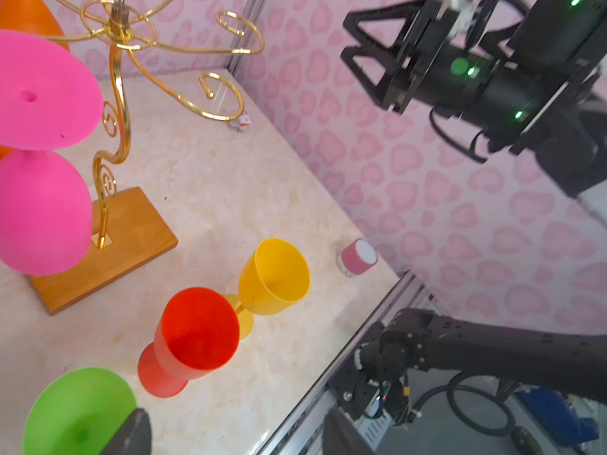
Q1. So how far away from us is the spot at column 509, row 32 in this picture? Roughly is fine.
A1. 0.38 metres

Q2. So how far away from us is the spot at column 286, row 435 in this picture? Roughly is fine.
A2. 0.46 metres

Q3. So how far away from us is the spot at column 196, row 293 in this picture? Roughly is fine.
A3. 0.33 metres

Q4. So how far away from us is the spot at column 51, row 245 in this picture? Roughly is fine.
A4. 0.22 metres

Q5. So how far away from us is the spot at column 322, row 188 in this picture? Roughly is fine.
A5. 0.84 metres

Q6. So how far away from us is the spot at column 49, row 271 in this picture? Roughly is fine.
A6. 0.24 metres

